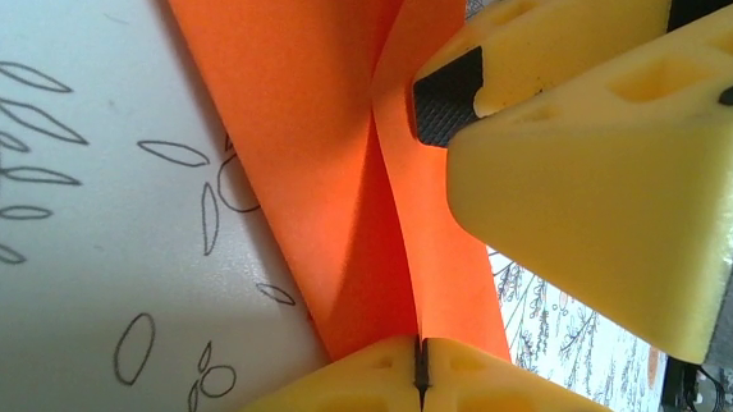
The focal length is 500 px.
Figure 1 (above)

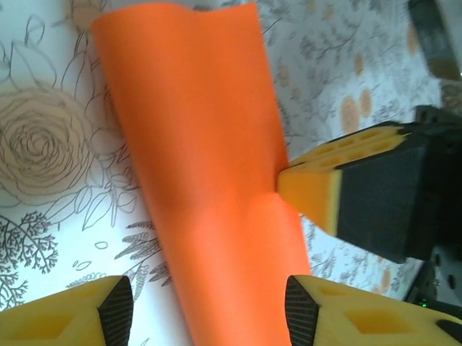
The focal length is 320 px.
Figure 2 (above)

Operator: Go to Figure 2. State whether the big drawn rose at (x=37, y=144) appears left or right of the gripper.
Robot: left
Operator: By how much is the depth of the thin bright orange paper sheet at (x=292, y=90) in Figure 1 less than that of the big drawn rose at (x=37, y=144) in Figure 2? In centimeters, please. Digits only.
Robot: 3.7
